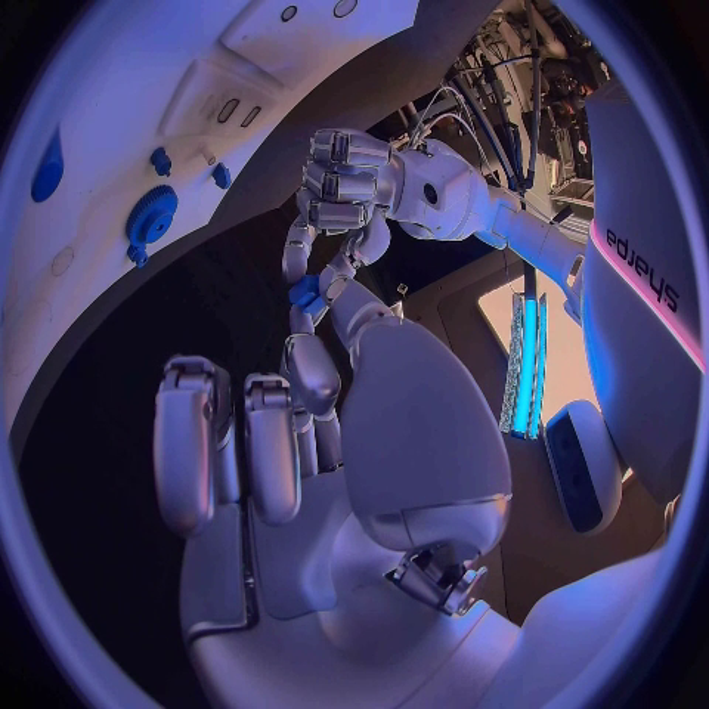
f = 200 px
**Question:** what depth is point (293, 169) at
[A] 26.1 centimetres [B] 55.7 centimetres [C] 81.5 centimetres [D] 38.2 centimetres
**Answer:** [D]

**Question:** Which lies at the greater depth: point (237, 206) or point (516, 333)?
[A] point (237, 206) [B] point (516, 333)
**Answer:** [B]

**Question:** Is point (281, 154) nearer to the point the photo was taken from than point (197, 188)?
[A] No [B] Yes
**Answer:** [A]

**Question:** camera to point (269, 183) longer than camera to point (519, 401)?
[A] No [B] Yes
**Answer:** [A]

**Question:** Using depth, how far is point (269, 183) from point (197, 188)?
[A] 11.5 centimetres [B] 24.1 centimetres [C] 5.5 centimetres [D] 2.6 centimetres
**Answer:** [B]

